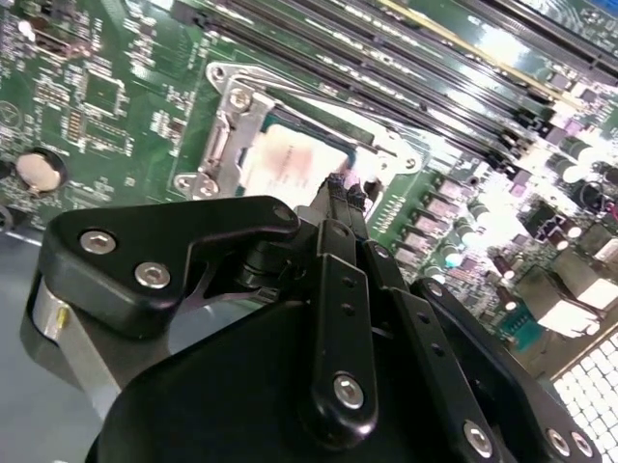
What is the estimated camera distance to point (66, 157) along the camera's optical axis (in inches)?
7.23

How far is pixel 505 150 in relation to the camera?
16.3 cm

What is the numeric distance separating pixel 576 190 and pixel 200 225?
176 millimetres

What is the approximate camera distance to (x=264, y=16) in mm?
146

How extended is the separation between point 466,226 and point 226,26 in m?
0.141

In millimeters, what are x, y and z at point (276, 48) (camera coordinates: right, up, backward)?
(-12, 72, -152)

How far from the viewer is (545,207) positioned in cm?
18.2

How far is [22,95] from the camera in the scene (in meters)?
0.169

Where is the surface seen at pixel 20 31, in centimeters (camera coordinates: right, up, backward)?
(-11.8, 8.2, -15.6)

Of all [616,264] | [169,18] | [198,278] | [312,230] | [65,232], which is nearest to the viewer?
[65,232]

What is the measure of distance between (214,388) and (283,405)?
1.2cm

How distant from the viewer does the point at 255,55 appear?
0.155m

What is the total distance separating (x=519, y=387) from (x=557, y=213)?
12.0 centimetres

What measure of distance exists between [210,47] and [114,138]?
63 millimetres

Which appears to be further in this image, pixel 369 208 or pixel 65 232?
pixel 369 208

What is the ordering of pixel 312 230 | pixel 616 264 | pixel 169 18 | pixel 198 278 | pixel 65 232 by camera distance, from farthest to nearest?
pixel 616 264 → pixel 169 18 → pixel 312 230 → pixel 198 278 → pixel 65 232

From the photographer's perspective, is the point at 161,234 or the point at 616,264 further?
the point at 616,264

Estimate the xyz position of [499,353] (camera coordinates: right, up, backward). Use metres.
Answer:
(0.051, -0.033, -0.100)

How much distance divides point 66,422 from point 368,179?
27.4 cm

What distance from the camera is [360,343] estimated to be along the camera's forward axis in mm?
74

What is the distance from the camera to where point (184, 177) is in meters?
0.185

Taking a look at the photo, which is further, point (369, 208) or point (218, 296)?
point (369, 208)

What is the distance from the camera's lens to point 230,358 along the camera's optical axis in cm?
6.7
